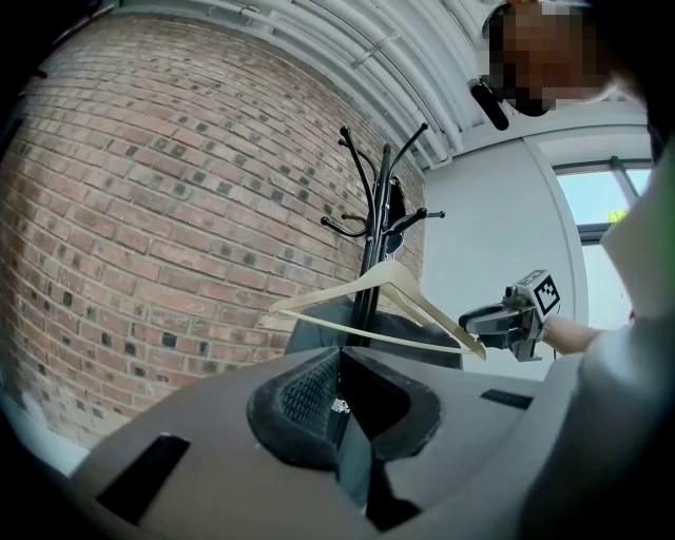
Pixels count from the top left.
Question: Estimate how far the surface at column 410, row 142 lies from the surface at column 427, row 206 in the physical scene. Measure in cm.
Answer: 112.4 cm

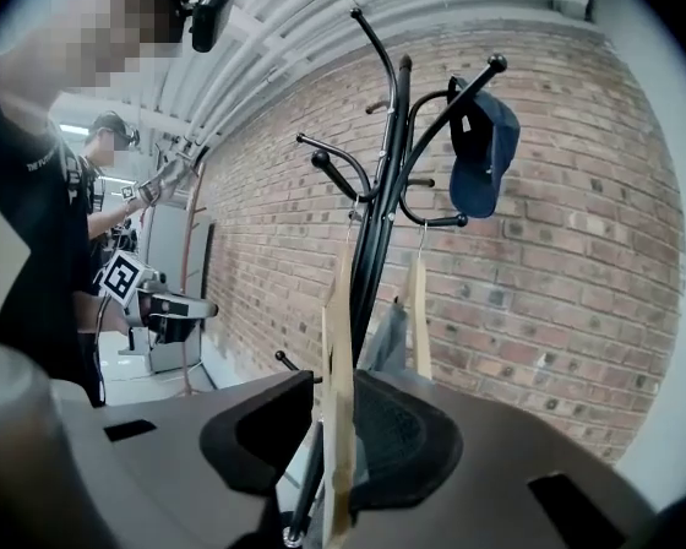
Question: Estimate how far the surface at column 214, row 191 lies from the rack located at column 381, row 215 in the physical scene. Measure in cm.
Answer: 208.1 cm

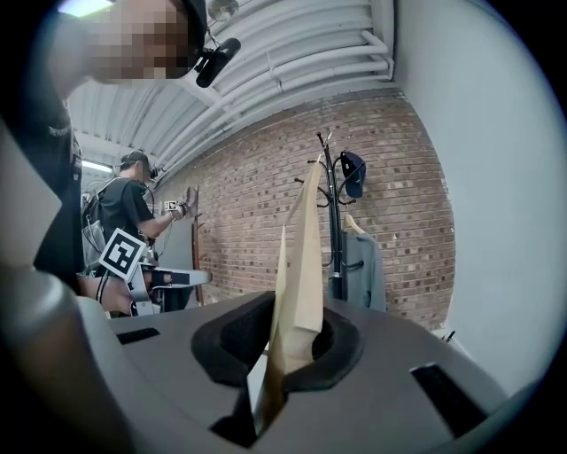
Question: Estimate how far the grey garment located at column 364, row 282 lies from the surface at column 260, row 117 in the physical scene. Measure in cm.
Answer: 176.5 cm

